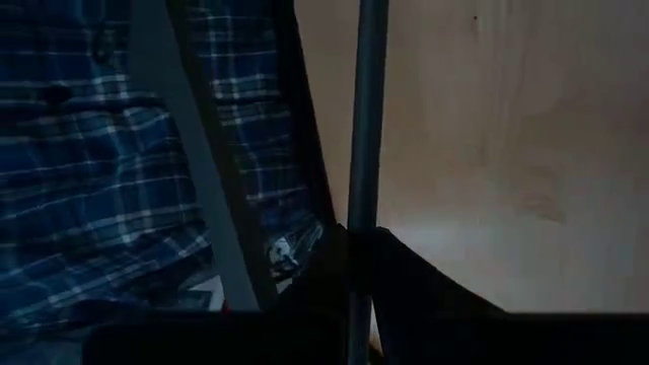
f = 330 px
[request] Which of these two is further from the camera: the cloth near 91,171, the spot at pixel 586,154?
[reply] It's the cloth near 91,171.
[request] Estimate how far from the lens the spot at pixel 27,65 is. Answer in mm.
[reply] Around 278 millimeters.
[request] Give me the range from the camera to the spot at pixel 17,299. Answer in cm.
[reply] I'd say 26.2 centimeters.
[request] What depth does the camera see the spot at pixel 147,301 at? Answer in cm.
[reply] Close to 31.1 centimeters.
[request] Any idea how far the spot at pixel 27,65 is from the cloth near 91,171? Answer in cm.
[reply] About 10.3 centimeters, straight-line.
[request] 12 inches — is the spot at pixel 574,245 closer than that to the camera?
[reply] Yes
